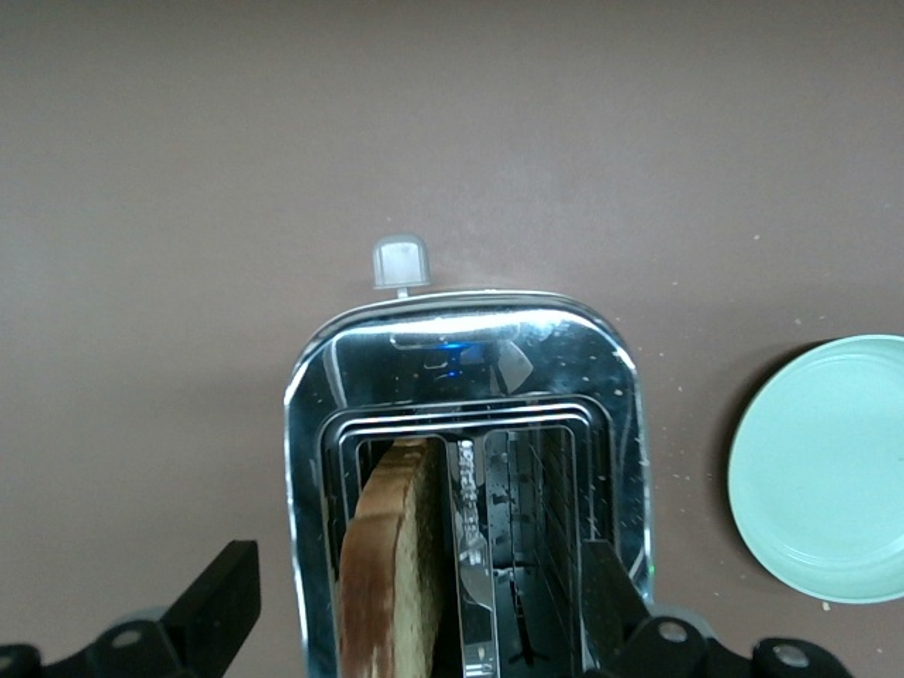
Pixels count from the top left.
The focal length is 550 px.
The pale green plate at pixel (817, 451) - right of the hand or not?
Yes.

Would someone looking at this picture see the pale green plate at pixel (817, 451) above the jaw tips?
Yes.

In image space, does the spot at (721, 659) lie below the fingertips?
Yes.

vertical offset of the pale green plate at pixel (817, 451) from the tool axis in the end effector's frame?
39 millimetres down.

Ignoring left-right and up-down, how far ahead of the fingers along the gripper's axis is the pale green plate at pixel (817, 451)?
About 241 millimetres.

